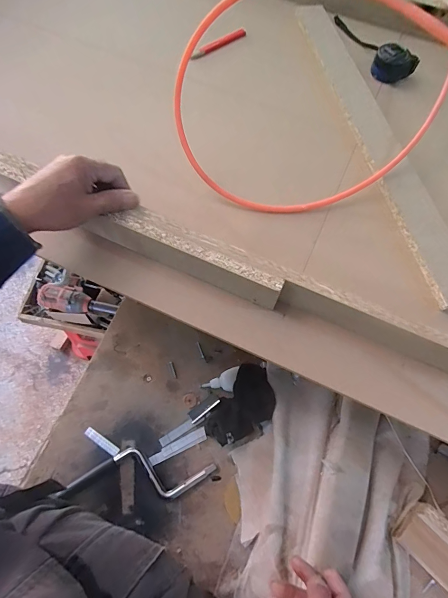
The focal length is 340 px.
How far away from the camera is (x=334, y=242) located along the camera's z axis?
0.474 meters

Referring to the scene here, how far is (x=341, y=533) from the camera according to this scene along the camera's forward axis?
460 millimetres

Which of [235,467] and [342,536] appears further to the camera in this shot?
[235,467]

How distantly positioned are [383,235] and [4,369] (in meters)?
1.541

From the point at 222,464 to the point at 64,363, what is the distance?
1132mm

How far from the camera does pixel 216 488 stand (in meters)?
0.538

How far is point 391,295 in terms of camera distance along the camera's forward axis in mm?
451

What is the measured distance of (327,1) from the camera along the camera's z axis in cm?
67.6

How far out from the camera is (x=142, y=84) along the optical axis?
0.861m

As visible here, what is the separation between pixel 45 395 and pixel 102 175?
1301mm

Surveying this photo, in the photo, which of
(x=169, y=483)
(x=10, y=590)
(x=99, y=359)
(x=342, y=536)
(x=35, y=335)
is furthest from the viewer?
(x=35, y=335)

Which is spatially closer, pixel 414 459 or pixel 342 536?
pixel 342 536

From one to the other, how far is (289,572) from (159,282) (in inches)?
16.94

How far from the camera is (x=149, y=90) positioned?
874 mm

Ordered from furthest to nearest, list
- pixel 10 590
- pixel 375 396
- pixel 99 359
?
pixel 99 359 > pixel 375 396 > pixel 10 590

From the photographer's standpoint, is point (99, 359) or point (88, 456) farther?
point (99, 359)

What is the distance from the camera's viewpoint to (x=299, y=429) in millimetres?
555

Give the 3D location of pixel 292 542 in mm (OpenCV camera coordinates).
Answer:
(96, 345, 489)

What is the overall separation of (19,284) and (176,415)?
133.9cm

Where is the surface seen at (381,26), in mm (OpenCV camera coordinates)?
(322, -558, 702)

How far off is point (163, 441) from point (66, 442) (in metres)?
0.155

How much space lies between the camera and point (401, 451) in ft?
1.768

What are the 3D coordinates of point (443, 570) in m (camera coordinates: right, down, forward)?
(0.316, 0.393, 0.500)
